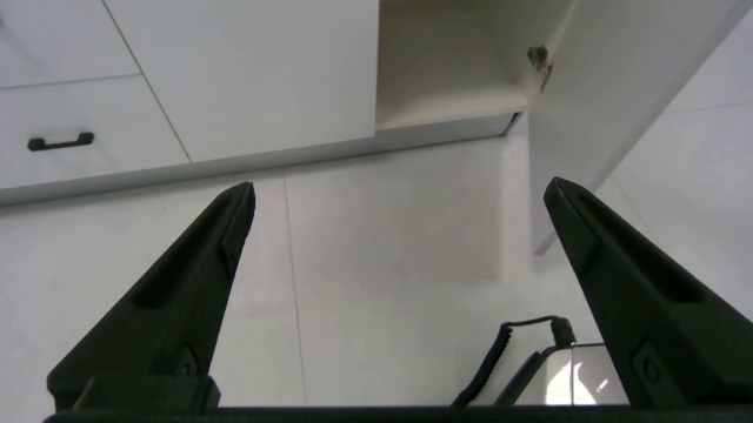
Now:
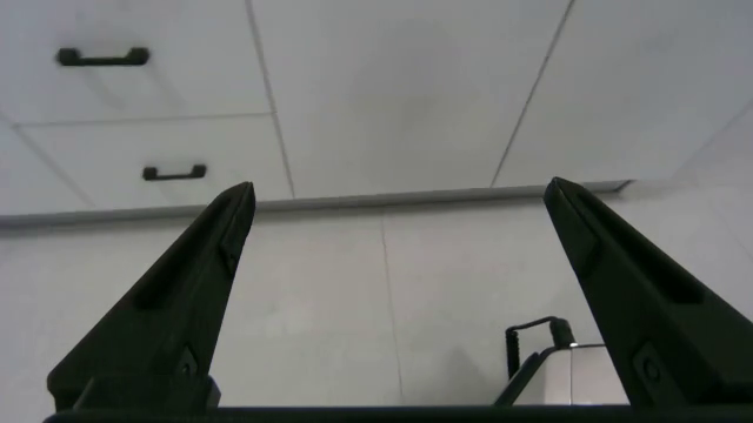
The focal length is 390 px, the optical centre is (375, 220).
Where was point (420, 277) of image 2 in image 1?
[317, 228]
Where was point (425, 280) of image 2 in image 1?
[321, 229]
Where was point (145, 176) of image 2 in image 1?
[31, 147]
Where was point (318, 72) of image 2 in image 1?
[169, 30]
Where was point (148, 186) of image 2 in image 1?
[38, 158]
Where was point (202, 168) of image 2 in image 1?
[90, 135]
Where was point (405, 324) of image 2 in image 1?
[300, 269]
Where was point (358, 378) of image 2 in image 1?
[253, 319]
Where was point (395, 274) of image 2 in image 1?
[294, 227]
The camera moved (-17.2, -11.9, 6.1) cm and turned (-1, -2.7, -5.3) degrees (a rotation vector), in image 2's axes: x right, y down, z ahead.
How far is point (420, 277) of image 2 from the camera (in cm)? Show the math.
In image 1: (317, 228)
Lens distortion: small
Corrected for the turn = (317, 228) rotated by (1, 2.7, 5.3) degrees = (335, 217)
Shift in x = 335 - 420 = -85 px
Pixels from centre = 335 - 375 = -40 px
Depth = (focal length · move right - pixels from centre · move ahead) / shift = (390 · (-17.2) - (-40) · 6.1) / (-85) = (-6708 - (-244)) / (-85) = -6464 / (-85) = 76.0 cm
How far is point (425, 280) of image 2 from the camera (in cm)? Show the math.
In image 1: (321, 229)
Lens distortion: small
Corrected for the turn = (321, 229) rotated by (1, 2.7, 5.3) degrees = (339, 218)
Shift in x = 339 - 425 = -86 px
Pixels from centre = 339 - 375 = -36 px
Depth = (focal length · move right - pixels from centre · move ahead) / shift = (390 · (-17.2) - (-36) · 6.1) / (-86) = (-6708 - (-219.6)) / (-86) = -6488.4 / (-86) = 75.4 cm
